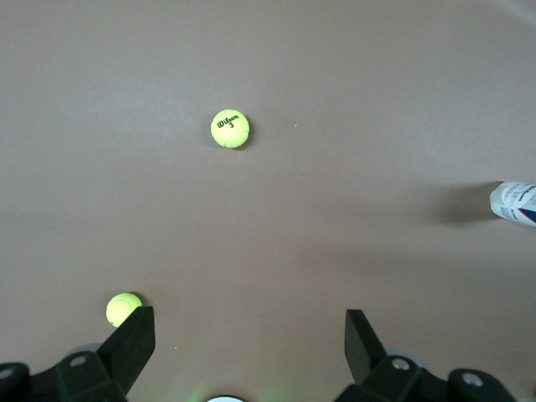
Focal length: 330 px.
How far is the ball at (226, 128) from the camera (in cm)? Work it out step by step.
True size ≈ 6.7 cm
Opposite edges: (211, 128), (249, 128)
Size in the image = 249 − 211 = 38 px
Depth = focal length × true size ÷ size in the image = 330 × 6.7 ÷ 38 = 58.2 cm
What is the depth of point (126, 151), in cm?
64.2
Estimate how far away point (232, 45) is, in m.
0.608
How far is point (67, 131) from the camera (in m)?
0.638
